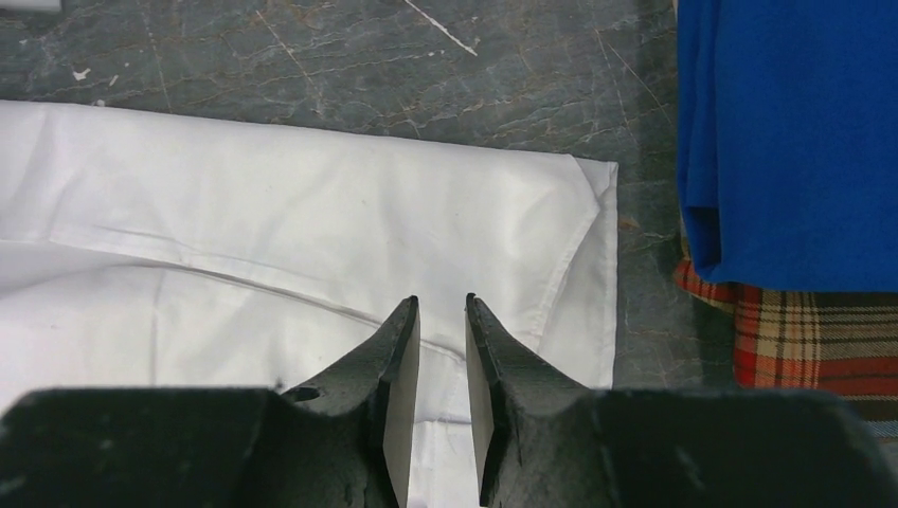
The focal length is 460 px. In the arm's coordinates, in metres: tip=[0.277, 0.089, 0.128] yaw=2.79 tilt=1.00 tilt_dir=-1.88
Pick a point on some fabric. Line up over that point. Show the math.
Fabric: at (787, 153)
Spot straight below the gripper: (454, 306)
Gap right in the picture ~ 0.136 m
Gap up in the picture ~ 0.061 m
Picture right, in the arm's axes = (cos(yaw), sin(yaw)) = (cos(2.79), sin(2.79)) = (-0.939, 0.344)
Picture up, in the arm's axes = (-sin(yaw), cos(yaw)) = (-0.344, -0.939)
Move = gap right * picture right + gap up * picture up = 0.136 * (-0.939, 0.344) + 0.061 * (-0.344, -0.939) = (-0.149, -0.010) m
New position = tip + move = (0.277, 0.089) + (-0.149, -0.010) = (0.128, 0.079) m
Distance to move = sqrt((-0.149)**2 + (-0.010)**2) = 0.149 m
Lined up to begin with (within 0.02 m)? 0.149 >= 0.02, so no
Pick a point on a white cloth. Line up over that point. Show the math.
White cloth: at (219, 246)
Spot straight below the gripper: (454, 306)
Gap right in the picture ~ -0.138 m
Gap up in the picture ~ 0.034 m
Picture right, in the arm's axes = (cos(yaw), sin(yaw)) = (cos(2.79), sin(2.79)) = (-0.939, 0.344)
Picture up, in the arm's axes = (-sin(yaw), cos(yaw)) = (-0.344, -0.939)
Move = gap right * picture right + gap up * picture up = -0.138 * (-0.939, 0.344) + 0.034 * (-0.344, -0.939) = (0.118, -0.079) m
New position = tip + move = (0.277, 0.089) + (0.118, -0.079) = (0.395, 0.010) m
Distance to move = sqrt(0.118**2 + (-0.079)**2) = 0.142 m
Lined up to begin with (within 0.02 m)? 0.142 >= 0.02, so no
